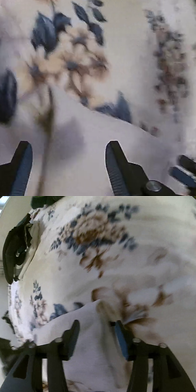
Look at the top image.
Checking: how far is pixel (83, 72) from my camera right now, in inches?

8.7 in

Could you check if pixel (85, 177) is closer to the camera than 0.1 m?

No

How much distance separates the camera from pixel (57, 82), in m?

0.194 m

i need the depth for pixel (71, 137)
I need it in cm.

19.7 cm

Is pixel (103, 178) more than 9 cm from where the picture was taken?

Yes

